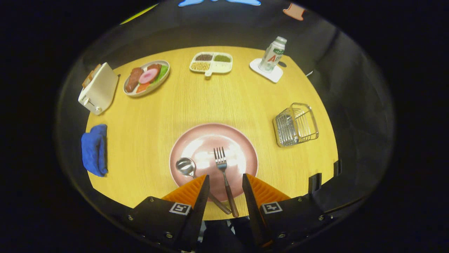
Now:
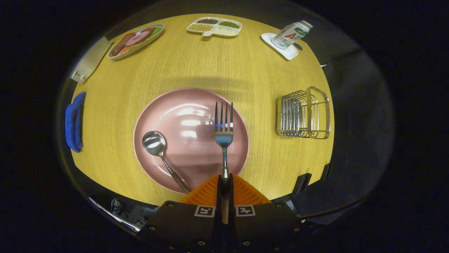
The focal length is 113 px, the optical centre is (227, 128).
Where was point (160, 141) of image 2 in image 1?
[191, 164]
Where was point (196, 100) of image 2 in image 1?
[212, 131]
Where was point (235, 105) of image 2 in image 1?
[241, 131]
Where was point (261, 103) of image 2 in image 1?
[261, 125]
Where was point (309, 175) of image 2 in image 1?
[319, 174]
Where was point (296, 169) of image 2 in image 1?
[305, 171]
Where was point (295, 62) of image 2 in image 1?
[282, 82]
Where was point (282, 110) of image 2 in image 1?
[278, 127]
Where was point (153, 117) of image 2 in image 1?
[182, 147]
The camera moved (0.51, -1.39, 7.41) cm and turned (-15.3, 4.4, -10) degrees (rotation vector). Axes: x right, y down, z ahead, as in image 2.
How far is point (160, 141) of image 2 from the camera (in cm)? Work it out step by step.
In image 1: (191, 164)
Lens distortion: too large to triangulate
Depth ~ 16.8 cm
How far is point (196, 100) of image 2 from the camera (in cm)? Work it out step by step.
In image 1: (212, 131)
Lens distortion: too large to triangulate
Depth ~ 18.4 cm
